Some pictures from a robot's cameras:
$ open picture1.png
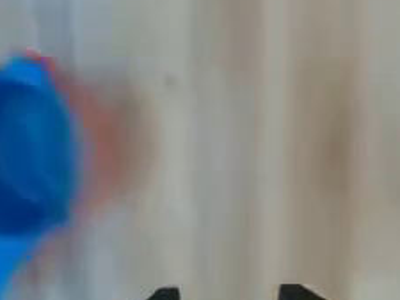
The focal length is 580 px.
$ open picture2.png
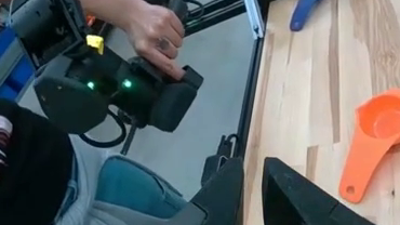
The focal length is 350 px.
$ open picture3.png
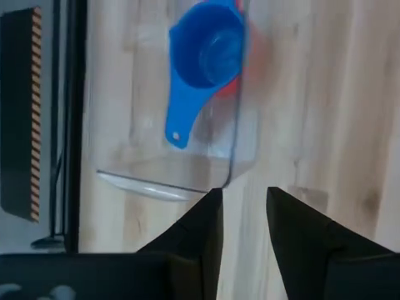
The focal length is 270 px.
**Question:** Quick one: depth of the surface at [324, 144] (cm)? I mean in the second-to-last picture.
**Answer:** It's about 45.2 cm away.

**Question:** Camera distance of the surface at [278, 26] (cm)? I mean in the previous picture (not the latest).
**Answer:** That's 67.6 cm.

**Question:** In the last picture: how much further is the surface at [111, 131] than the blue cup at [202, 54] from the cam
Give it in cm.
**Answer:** Approximately 11.8 cm.

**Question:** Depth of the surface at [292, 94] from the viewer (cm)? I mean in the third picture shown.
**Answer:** About 26.8 cm.

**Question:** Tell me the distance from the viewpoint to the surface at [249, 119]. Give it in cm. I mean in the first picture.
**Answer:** Around 30.1 cm.

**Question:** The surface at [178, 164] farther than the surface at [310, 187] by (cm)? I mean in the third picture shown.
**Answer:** The gap is 7.7 cm.

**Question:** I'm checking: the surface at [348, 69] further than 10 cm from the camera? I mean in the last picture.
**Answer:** Yes

